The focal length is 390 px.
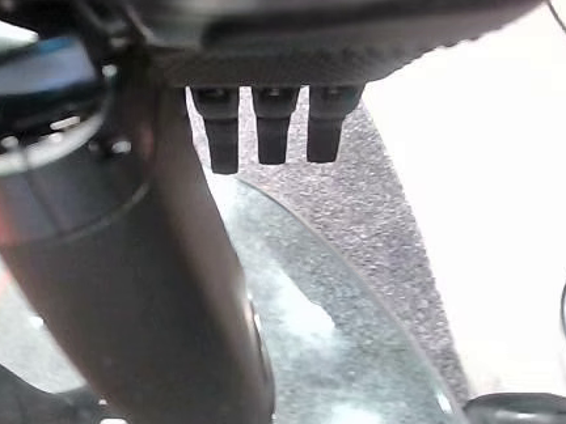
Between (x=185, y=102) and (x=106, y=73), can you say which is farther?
(x=185, y=102)

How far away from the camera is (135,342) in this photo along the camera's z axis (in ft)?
0.205

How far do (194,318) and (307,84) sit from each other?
47 mm

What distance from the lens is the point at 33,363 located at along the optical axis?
196 millimetres

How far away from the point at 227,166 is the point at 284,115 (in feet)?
0.101

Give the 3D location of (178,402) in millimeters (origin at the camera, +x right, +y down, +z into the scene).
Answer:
(-20, 36, 75)

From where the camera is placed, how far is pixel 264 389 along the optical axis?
0.314 ft

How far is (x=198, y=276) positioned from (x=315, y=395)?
0.122 metres

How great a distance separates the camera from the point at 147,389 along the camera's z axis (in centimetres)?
7.0

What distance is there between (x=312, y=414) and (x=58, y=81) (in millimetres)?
156

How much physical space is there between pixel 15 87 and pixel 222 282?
0.048 m

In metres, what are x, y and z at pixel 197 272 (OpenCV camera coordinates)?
(-0.015, 0.011, 0.067)

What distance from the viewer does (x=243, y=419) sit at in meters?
0.089

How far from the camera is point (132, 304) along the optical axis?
0.193 ft

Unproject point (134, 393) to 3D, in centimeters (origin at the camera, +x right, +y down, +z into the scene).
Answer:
(-2.7, 3.2, 6.9)

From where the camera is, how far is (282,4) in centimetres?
4.6

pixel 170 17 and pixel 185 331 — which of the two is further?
pixel 185 331

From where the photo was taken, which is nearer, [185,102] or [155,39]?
[155,39]

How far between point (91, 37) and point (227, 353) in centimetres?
6.0

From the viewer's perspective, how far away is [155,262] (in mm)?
59

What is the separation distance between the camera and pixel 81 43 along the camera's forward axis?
0.045 meters
